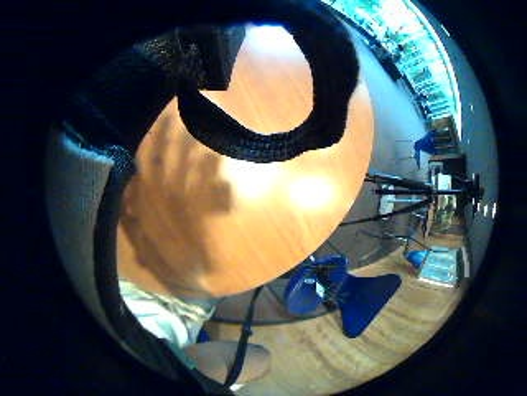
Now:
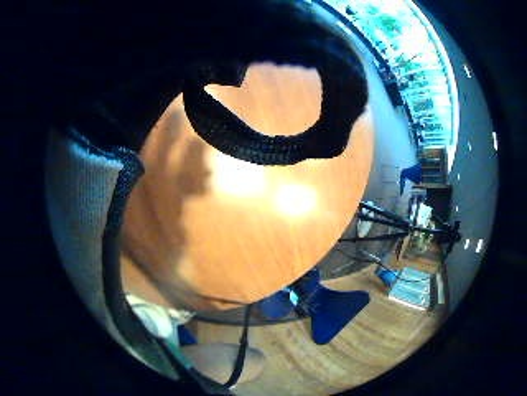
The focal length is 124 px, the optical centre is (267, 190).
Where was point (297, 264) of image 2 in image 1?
[304, 233]
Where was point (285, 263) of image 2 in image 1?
[287, 230]
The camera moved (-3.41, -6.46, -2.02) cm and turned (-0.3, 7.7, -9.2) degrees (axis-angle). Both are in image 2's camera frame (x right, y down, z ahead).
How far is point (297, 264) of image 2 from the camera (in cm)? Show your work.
Match in image 1: (304, 233)
Lens distortion: too large to triangulate
Estimated depth ≈ 20.0 cm
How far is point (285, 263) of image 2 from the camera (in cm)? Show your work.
Match in image 1: (287, 230)
Lens distortion: too large to triangulate
Estimated depth ≈ 18.9 cm
